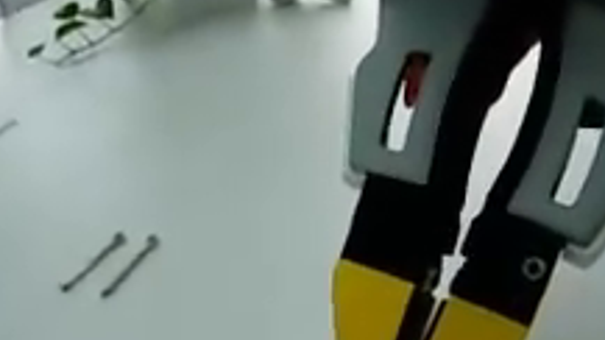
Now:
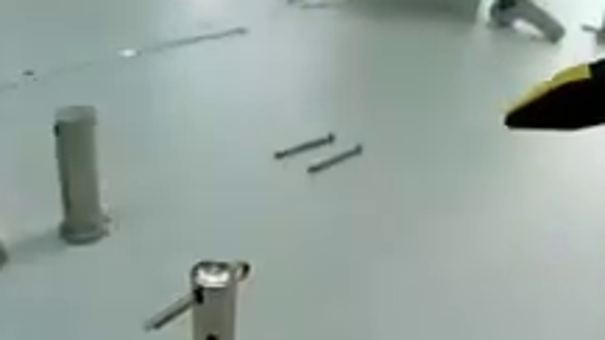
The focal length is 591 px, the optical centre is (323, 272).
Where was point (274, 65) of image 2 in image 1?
[50, 155]
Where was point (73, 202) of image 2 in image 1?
out of view
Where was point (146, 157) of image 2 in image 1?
out of view
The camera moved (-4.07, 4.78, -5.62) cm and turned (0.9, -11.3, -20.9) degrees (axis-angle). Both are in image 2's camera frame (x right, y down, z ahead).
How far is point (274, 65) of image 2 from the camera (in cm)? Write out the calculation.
Same point in image 1: (50, 155)
Lens distortion: too large to triangulate
Estimated depth ≈ 51.8 cm
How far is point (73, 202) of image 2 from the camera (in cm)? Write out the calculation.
Same point in image 1: out of view, so can't triangulate
Estimated depth ≈ 26.2 cm
